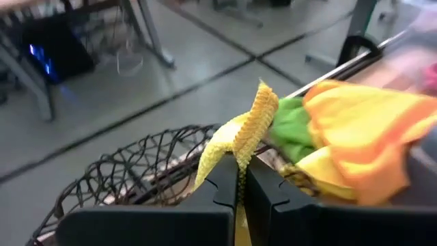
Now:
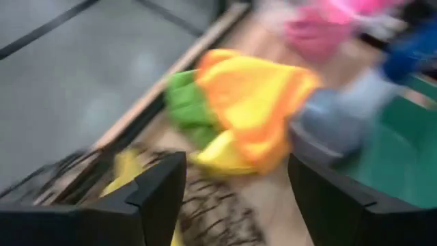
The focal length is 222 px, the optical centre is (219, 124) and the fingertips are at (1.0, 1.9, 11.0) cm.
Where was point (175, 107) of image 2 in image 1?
[277, 124]
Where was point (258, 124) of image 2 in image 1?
[364, 145]
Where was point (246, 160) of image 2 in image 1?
[342, 178]
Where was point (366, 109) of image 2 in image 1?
out of view
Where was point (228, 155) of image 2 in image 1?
[323, 169]
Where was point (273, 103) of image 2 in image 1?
[386, 126]
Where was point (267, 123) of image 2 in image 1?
[376, 145]
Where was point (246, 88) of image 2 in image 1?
[355, 111]
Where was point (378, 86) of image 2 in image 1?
out of view
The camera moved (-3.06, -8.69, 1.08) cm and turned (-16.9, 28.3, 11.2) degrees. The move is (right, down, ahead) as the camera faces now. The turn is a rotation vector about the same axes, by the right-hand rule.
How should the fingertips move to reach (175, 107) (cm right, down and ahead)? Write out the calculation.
In image 1: (277, 124)
Lens distortion: small
With the camera's turn undone = (277, 124) rotated by (16.9, -28.3, -11.2) degrees = (157, 55)
Disparity in y = 55 - 107 = -52 px
Pixels from centre = 55 - 124 = -69 px
Depth = (focal length × move down - pixels from centre × move ahead) / disparity = (222 × (-8.69) - (-69) × 1.08) / (-52) = (-1929.18 - (-74.52)) / (-52) = -1854.66 / (-52) = 35.7 cm
Right of the camera = (x - centre x) × depth / focal length = (175 - 219) × 35.7 / 222 = -7.1 cm
Down from the camera = (y - centre y) × depth / focal length = (107 - 124) × 35.7 / 222 = -2.7 cm
From the fingertips = (right, down, depth) - fingertips = (-7.1, -2.7, 35.7) - (1.0, 1.9, 11.0) = (-8.1, -4.6, 24.7) cm
Would closing now pinch that exact spot? no
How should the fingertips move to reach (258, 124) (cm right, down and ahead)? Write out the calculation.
In image 1: (364, 145)
Lens distortion: small
With the camera's turn undone = (364, 145) rotated by (16.9, -28.3, -11.2) degrees = (235, 65)
Disparity in y = 65 - 124 = -59 px
Pixels from centre = 65 - 124 = -59 px
Depth = (focal length × move down - pixels from centre × move ahead) / disparity = (222 × (-8.69) - (-59) × 1.08) / (-59) = (-1929.18 - (-63.72)) / (-59) = -1865.46 / (-59) = 31.6 cm
Right of the camera = (x - centre x) × depth / focal length = (258 - 219) × 31.6 / 222 = 5.6 cm
Down from the camera = (y - centre y) × depth / focal length = (124 - 124) × 31.6 / 222 = 0.0 cm
From the fingertips = (right, down, depth) - fingertips = (5.6, 0.0, 31.6) - (1.0, 1.9, 11.0) = (4.6, -1.9, 20.6) cm
Would closing now pinch that exact spot? no
